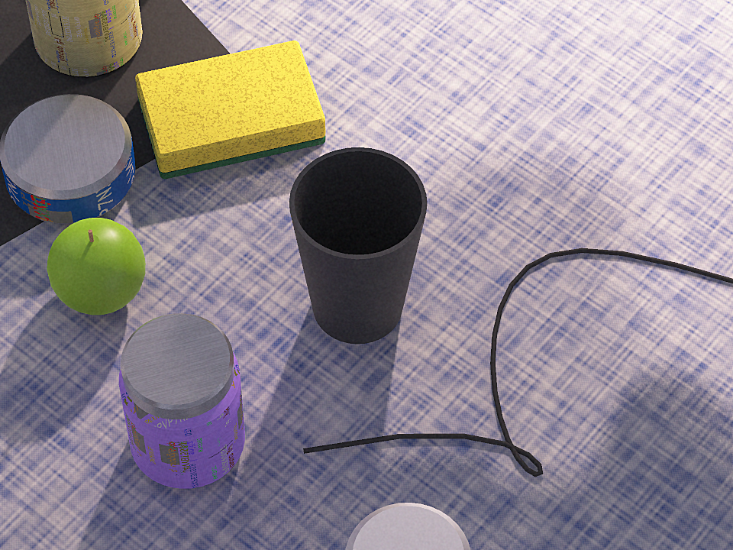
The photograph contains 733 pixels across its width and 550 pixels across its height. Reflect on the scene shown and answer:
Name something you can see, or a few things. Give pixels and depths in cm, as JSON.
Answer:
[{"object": "sponge", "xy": [230, 109], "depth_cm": 134.5}, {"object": "can", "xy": [67, 158], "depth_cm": 131.0}]

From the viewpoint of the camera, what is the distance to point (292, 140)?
4.421 ft

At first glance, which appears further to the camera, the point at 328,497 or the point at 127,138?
the point at 127,138

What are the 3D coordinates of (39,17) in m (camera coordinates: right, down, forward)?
(-0.215, -0.169, 1.350)

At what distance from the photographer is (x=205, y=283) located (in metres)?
1.301

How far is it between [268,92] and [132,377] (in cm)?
27.8

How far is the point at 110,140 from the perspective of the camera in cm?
131.8

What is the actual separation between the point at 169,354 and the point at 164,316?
0.083 ft

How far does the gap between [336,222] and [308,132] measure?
104 mm

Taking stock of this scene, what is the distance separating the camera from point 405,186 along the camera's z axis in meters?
1.224

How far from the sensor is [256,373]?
1.263m

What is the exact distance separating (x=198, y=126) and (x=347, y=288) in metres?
0.191

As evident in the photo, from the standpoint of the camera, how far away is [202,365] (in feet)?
3.788

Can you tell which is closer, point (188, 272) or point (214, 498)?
point (214, 498)

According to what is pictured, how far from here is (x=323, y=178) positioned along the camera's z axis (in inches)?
48.35

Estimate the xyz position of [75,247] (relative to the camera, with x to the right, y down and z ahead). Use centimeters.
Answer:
(-17.7, -1.7, 124.9)

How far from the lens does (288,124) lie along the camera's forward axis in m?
1.338

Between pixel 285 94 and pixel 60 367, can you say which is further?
pixel 285 94
